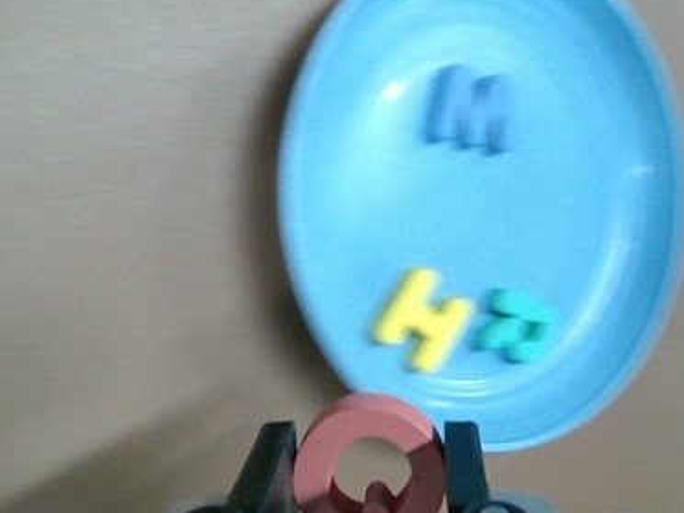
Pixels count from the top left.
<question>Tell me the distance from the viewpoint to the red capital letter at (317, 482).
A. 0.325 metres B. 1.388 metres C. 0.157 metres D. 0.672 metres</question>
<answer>C</answer>
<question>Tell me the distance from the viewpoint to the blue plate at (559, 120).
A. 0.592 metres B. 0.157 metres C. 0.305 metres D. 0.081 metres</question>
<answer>C</answer>
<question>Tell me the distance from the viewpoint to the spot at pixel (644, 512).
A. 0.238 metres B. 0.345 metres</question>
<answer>B</answer>
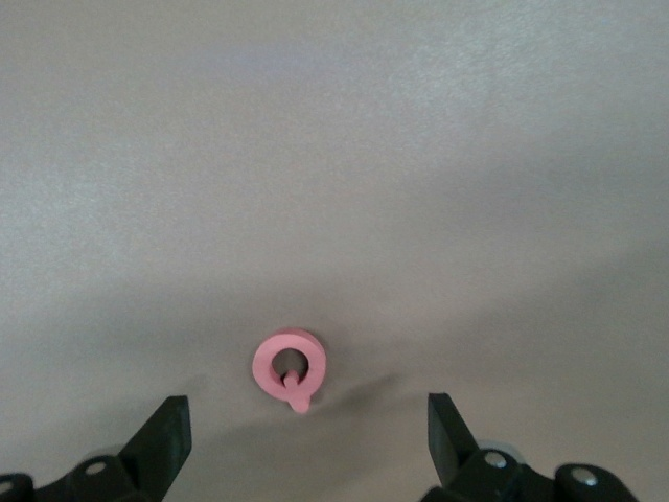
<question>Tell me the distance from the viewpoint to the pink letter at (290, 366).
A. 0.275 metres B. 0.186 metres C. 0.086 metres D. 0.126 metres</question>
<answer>B</answer>
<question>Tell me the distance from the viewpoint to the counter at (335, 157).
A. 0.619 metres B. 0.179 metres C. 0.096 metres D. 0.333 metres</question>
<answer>B</answer>
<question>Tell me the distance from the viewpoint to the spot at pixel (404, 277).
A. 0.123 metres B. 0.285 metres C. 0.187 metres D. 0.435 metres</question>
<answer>C</answer>
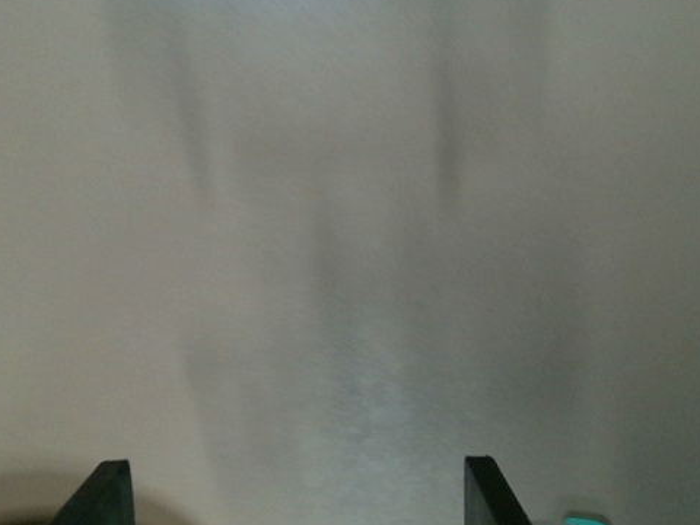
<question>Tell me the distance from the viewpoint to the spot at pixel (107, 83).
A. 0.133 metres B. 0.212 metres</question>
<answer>B</answer>
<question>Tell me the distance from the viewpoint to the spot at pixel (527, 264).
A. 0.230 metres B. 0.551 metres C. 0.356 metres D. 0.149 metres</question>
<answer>A</answer>
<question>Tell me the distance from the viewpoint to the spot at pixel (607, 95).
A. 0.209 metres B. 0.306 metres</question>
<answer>A</answer>
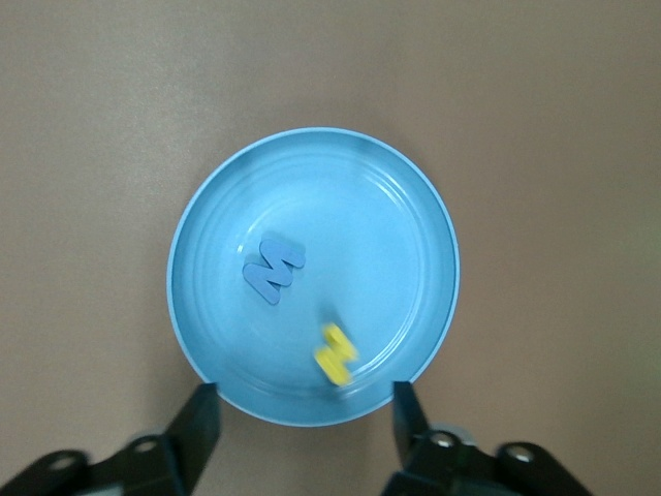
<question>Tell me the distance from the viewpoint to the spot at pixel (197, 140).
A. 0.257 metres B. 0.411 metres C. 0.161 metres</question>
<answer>A</answer>
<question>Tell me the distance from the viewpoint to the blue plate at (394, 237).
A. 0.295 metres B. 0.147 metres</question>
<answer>A</answer>
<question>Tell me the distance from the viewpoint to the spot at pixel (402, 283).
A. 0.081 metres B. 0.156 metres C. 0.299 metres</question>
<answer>C</answer>
